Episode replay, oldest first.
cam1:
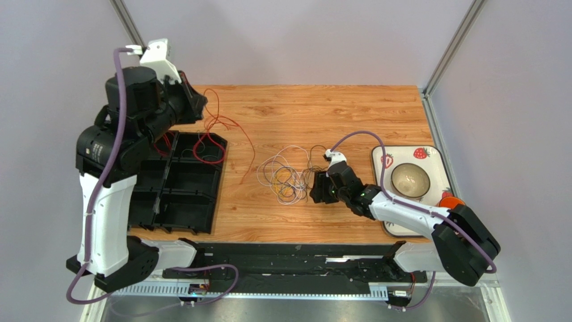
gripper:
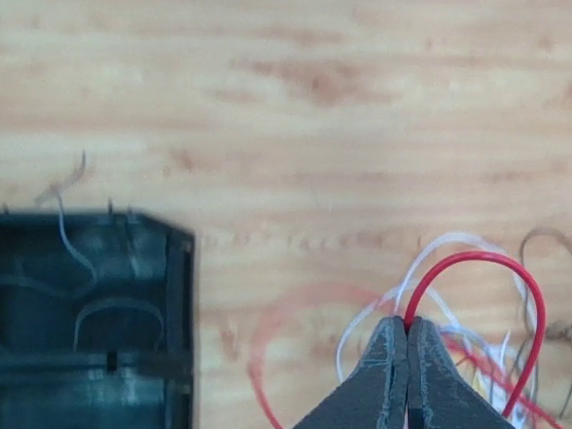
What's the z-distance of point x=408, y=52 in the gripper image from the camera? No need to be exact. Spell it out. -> Seven hundred forty millimetres.
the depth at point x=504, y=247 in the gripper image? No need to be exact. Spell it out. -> Six hundred sixty-two millimetres.
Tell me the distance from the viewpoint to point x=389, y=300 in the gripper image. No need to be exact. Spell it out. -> Six hundred thirty millimetres.
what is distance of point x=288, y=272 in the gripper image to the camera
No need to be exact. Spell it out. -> Six hundred thirty-three millimetres.
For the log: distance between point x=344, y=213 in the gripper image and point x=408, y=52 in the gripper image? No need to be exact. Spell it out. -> Two hundred eleven millimetres.
